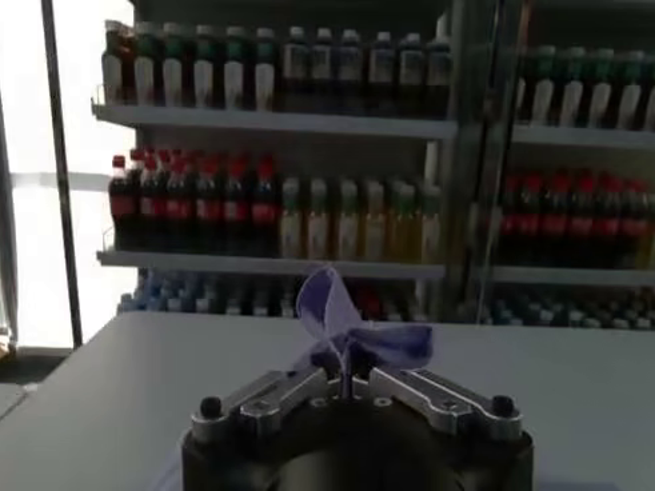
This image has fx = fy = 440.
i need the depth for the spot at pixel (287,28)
129.5 cm or so.

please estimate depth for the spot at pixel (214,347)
Estimated at 51.7 cm.

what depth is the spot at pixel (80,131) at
Approximately 155.8 cm.

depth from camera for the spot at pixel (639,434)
It's about 40.9 cm away.

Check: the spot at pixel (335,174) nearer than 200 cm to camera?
Yes.

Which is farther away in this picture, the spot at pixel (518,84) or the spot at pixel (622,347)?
The spot at pixel (518,84), by depth.

